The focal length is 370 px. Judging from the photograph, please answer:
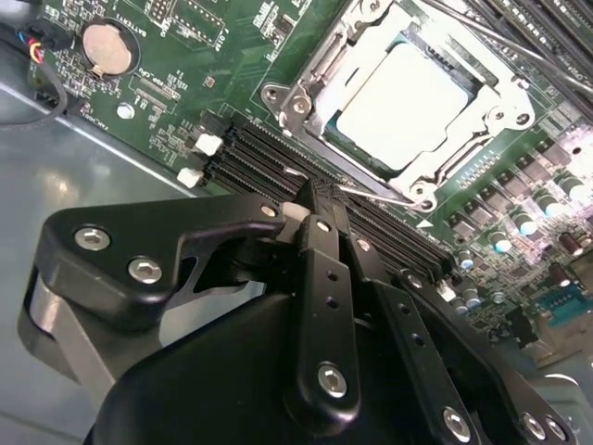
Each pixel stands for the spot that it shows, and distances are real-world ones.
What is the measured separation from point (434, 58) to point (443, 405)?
126 millimetres

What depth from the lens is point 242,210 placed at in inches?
4.07

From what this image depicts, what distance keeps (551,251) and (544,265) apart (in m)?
0.01

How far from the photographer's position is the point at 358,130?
15.8 centimetres

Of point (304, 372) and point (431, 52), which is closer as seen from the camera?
point (304, 372)

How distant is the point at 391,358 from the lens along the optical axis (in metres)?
0.08

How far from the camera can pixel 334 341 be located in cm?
7.1

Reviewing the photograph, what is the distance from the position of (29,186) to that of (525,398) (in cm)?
20.6

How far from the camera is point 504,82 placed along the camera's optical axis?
0.15m

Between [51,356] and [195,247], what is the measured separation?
0.04m

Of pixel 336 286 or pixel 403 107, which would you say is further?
pixel 403 107

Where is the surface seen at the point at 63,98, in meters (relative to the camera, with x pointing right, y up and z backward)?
(-0.098, 0.052, -0.153)

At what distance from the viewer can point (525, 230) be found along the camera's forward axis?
0.18 metres

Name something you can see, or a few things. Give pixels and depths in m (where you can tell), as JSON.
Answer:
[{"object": "cpu cover", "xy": [483, 88], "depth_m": 0.145}, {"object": "thin wire locking lever", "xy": [371, 194]}, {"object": "coin battery", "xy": [104, 45], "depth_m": 0.149}]

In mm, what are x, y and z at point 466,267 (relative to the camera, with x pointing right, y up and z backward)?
(94, -25, -199)

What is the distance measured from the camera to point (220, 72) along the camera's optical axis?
0.515ft

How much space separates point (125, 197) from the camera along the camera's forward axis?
170mm

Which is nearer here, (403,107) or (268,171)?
(403,107)
